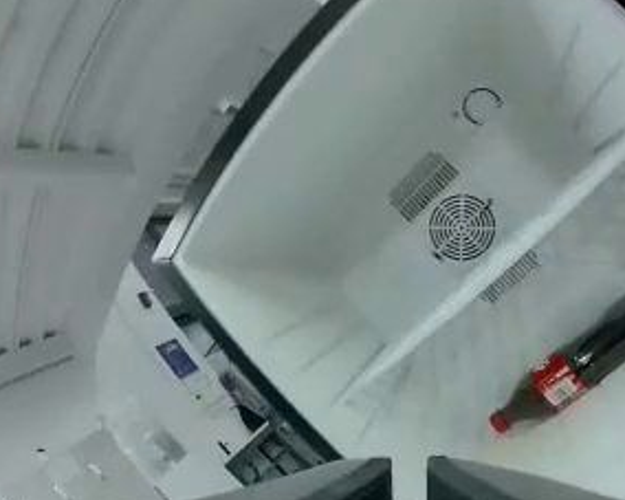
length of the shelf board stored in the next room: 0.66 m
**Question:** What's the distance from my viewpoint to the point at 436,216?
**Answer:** 0.381 m

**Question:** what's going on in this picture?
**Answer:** it's a tilted view into a mostly empty white fridge with a dark bottle with a red cap and red label lying inside, and part of a room visible past the edge.

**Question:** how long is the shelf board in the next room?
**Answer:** the shelf board is 0.66 m long.

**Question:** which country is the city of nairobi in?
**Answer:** nairobi is in kenya.

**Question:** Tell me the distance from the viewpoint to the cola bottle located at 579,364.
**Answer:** 0.269 m

